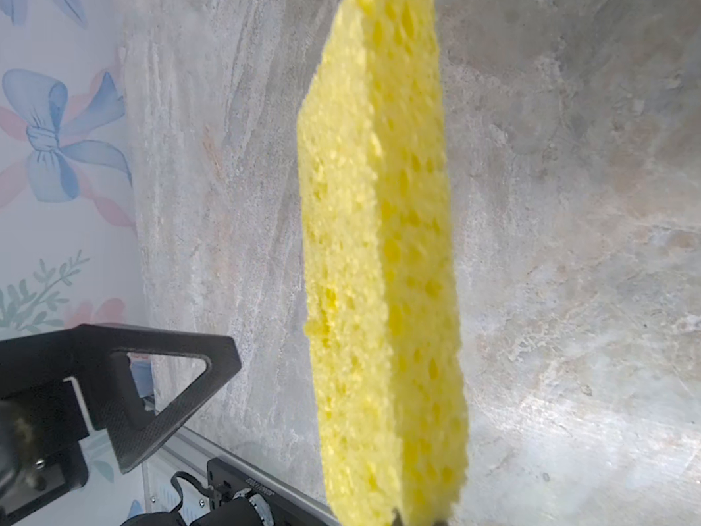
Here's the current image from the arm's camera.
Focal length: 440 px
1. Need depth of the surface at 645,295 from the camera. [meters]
Somewhere near 0.202 meters.
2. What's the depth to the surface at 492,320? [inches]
Around 10.4 inches.
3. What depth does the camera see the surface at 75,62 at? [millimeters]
Around 635 millimeters.
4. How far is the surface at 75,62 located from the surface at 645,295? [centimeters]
Best guess: 69.7 centimeters.
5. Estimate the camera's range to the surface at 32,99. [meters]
It's roughly 0.606 meters from the lens.
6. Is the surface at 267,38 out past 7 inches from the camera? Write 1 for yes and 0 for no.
1
